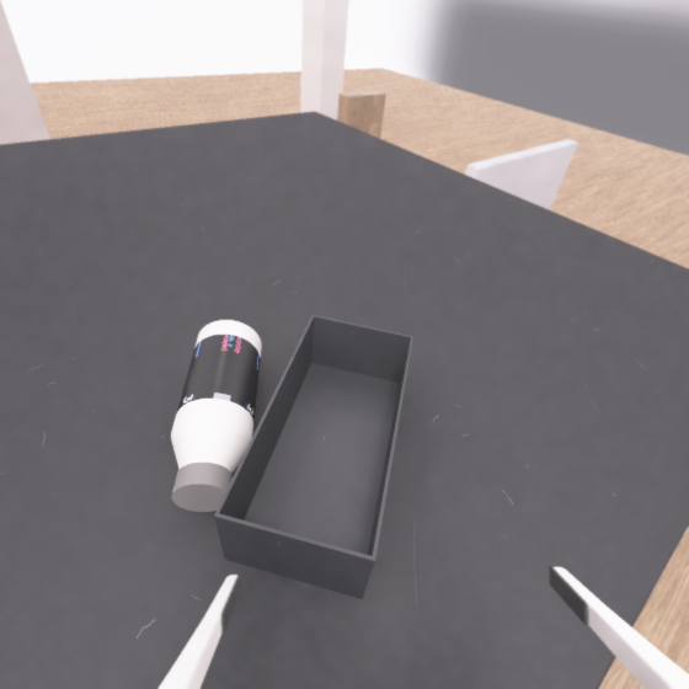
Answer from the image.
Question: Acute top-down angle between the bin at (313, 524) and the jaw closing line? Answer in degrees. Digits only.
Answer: 76

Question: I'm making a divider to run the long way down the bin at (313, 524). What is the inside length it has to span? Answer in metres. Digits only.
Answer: 0.16

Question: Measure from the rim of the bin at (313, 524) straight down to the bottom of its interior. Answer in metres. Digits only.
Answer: 0.05

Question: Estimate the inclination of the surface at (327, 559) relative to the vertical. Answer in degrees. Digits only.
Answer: 0

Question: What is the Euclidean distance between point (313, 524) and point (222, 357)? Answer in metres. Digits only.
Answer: 0.12

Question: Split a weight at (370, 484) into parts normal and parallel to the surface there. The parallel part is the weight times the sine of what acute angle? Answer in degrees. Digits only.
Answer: 0

